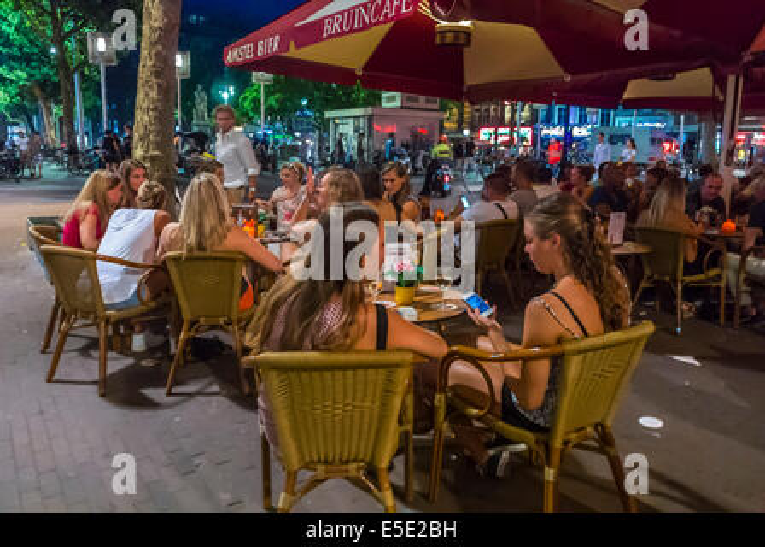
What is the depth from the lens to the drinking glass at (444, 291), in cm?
414.1
